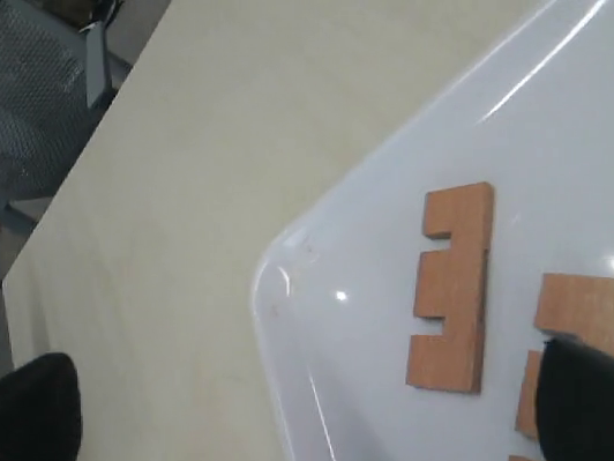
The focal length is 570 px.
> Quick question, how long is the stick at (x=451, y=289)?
The overall length of the stick at (x=451, y=289) works out to 0.075 meters.
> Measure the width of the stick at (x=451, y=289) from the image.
To fit around the stick at (x=451, y=289), the fingers should spread 0.025 meters.
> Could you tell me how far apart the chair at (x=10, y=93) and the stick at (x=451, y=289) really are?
The vector from the chair at (x=10, y=93) to the stick at (x=451, y=289) has a length of 0.892 meters.
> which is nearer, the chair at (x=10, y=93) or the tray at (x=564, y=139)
Of the chair at (x=10, y=93) and the tray at (x=564, y=139), the lower depth value goes to the tray.
